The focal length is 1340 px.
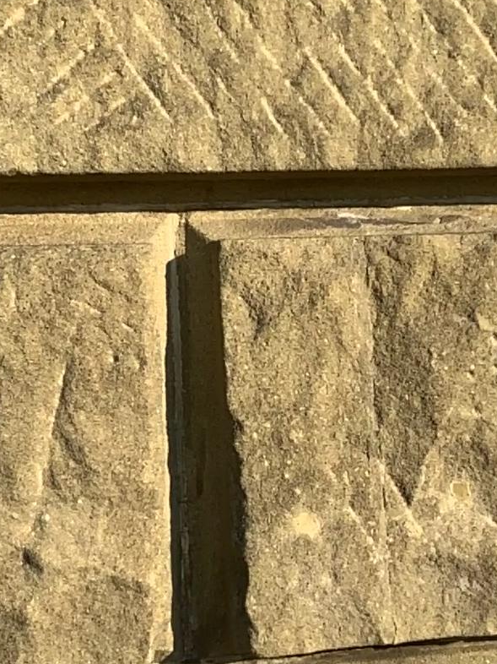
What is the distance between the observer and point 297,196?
4.99 feet

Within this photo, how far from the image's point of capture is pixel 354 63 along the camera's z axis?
1411 mm

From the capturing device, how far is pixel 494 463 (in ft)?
4.73

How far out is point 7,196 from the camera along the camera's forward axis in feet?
4.76

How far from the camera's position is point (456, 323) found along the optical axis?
1436 millimetres

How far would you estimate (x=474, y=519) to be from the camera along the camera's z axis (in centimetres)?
144

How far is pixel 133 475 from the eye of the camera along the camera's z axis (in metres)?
1.38

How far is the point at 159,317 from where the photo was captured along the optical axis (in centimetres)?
141

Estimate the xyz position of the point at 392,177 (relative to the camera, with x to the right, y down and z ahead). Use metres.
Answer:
(0.17, -0.18, 1.54)

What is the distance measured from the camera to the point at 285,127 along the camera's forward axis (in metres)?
1.39
